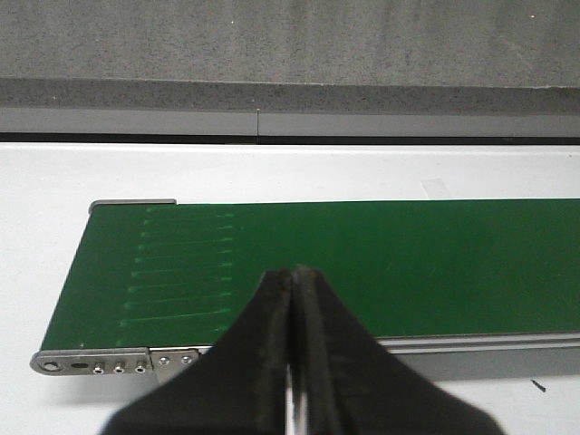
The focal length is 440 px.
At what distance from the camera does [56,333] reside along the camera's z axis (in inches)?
12.72

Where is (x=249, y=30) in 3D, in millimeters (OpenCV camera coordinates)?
(-61, -250, 667)

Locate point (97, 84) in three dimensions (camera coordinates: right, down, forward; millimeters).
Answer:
(-235, -137, 543)

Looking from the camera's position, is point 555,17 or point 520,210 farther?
point 555,17

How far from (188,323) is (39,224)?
0.259 m

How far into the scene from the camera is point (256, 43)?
633 millimetres

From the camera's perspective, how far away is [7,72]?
539 millimetres

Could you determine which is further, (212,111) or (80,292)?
(212,111)

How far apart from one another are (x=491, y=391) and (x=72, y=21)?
70.3 centimetres

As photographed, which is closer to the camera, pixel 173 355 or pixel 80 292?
pixel 173 355

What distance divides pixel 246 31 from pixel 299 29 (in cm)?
8.2

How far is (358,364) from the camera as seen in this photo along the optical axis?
7.3 cm

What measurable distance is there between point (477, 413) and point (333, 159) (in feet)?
1.791

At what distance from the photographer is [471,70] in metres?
0.600

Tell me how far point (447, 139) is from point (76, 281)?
508mm

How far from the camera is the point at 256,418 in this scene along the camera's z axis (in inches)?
2.27

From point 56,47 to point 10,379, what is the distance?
422mm

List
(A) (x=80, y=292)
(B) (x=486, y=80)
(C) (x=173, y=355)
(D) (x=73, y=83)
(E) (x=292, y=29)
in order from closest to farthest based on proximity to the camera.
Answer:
(C) (x=173, y=355) → (A) (x=80, y=292) → (D) (x=73, y=83) → (B) (x=486, y=80) → (E) (x=292, y=29)

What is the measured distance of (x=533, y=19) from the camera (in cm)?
75.4

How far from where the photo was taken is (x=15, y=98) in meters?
0.553

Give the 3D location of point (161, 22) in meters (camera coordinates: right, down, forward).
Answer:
(-0.194, -0.264, 0.673)

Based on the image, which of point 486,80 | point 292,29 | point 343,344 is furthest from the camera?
point 292,29

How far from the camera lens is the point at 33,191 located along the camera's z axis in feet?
1.721
